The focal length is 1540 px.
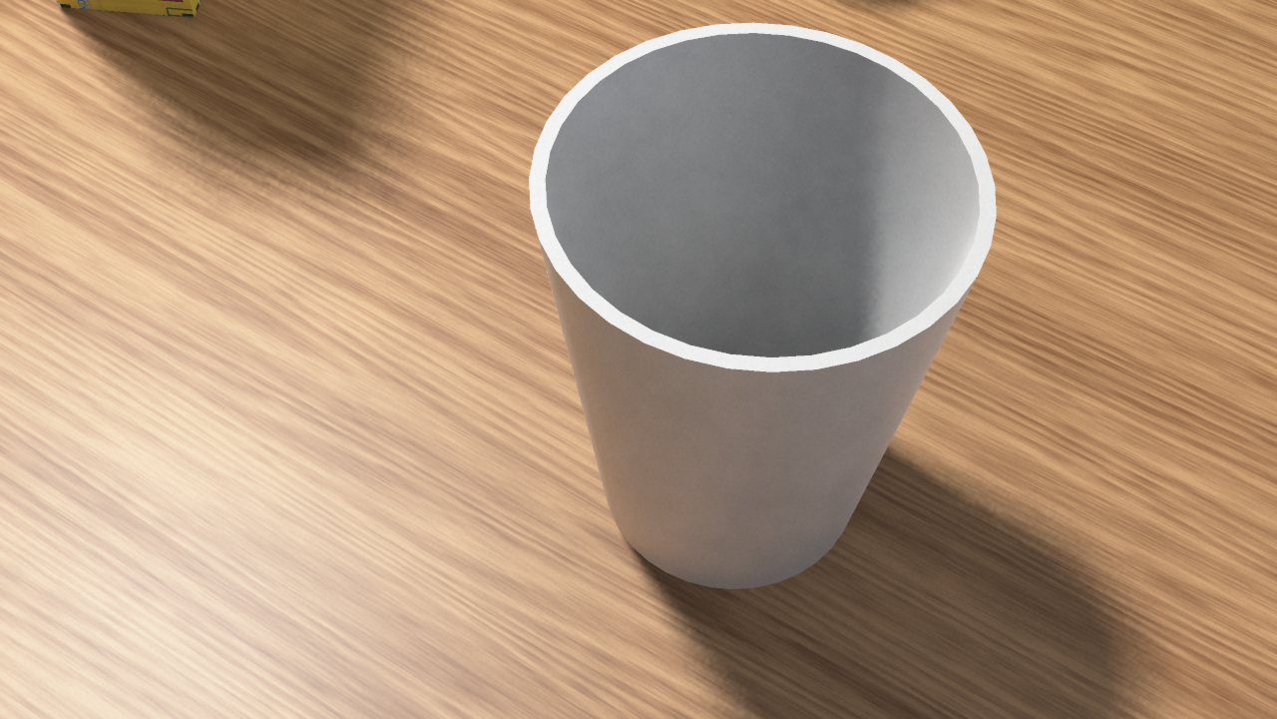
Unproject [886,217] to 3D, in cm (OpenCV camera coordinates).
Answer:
(5.2, -3.0, 32.2)

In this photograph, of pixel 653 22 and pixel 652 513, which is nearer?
pixel 652 513

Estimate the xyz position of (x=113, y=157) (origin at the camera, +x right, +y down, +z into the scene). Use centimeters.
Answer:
(-14.5, -5.6, 42.6)

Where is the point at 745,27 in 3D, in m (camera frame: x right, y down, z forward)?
(0.021, -0.066, 0.308)

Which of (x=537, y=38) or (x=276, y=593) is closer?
(x=276, y=593)

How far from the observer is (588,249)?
1.047ft

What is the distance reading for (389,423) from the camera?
37.5 centimetres

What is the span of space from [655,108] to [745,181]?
3.1cm

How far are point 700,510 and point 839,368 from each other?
64 millimetres

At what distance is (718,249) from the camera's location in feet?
1.15

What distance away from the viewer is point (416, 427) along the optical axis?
37.4 cm

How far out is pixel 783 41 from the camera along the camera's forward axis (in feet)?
1.01

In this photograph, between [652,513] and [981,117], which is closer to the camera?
[652,513]

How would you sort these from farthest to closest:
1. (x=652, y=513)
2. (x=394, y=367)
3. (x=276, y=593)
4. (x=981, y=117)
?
(x=981, y=117) > (x=394, y=367) > (x=276, y=593) > (x=652, y=513)

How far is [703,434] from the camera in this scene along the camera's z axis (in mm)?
283

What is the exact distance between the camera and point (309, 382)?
0.38 metres

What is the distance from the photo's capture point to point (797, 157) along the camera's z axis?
32.7cm

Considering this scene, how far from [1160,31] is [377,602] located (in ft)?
0.94

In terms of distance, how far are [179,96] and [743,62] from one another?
20.0 centimetres

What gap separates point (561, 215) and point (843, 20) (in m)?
0.20

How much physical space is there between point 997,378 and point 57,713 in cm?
23.2

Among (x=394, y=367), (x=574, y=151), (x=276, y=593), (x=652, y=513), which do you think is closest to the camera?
(x=574, y=151)

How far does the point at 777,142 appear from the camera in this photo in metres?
0.33
